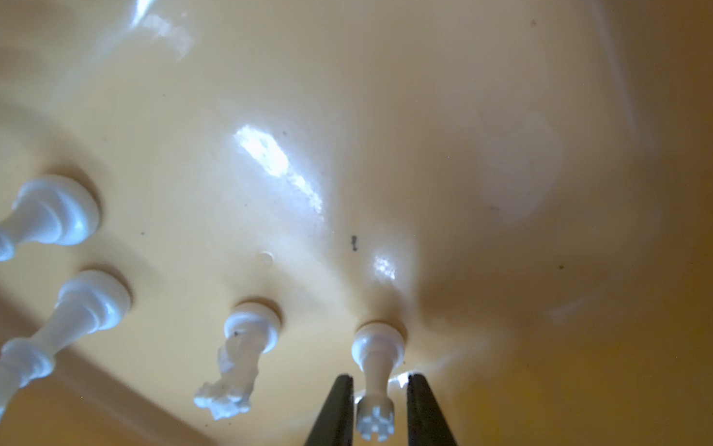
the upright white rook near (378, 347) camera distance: 10.8 centimeters
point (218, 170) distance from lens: 9.3 centimeters
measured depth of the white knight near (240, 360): 10.0 centimeters
